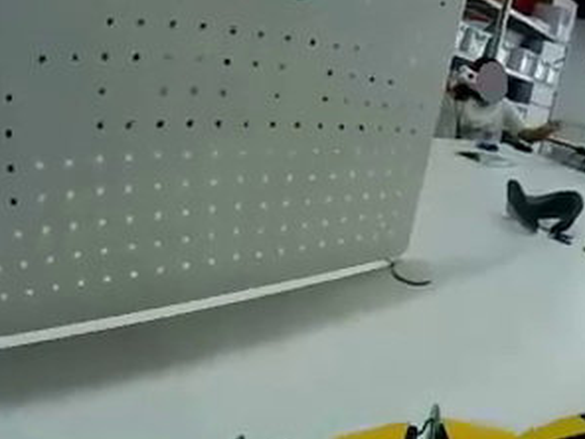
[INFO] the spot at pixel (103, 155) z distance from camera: 307 millimeters
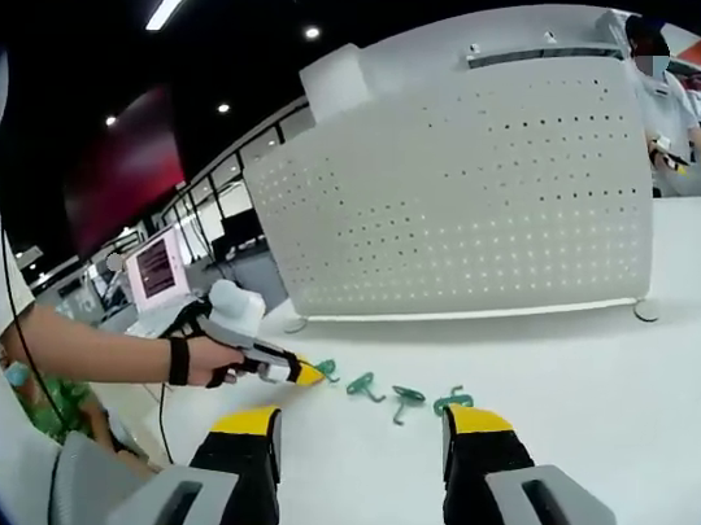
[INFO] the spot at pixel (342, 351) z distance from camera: 454 millimeters
